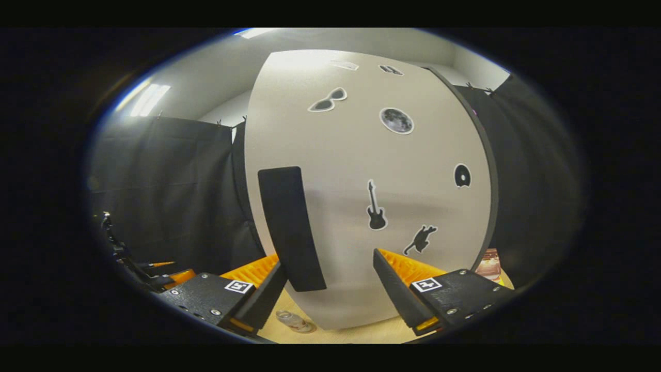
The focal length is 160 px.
distance from camera to the spot at (x=338, y=178)? Round it. approximately 15 centimetres
Are the camera and the spot at (x=305, y=171) separated by more than 30 centimetres? no
Distance of the spot at (x=313, y=268) from the lens? Round it. approximately 13 centimetres
depth from camera for the spot at (x=437, y=202)
Round it. approximately 15 centimetres
